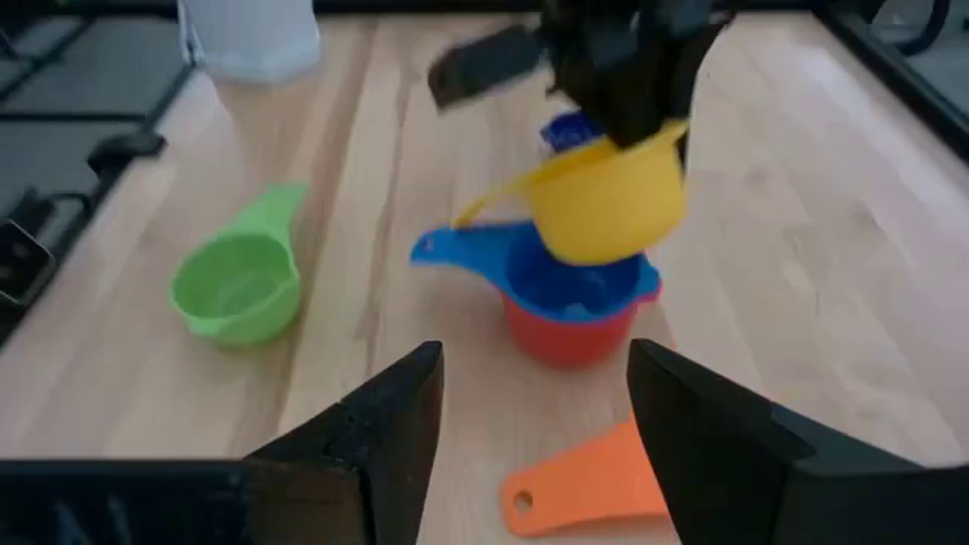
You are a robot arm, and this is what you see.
If you compare how far the blue cup at 568,280 and the yellow cup at 615,193 are from the gripper's fingertips, which one is closer?
The yellow cup.
With respect to the picture, does the yellow cup at 615,193 head down or up to reach the red cup at 563,336?
Down.
is the red cup at 563,336 right of the gripper?
Yes.
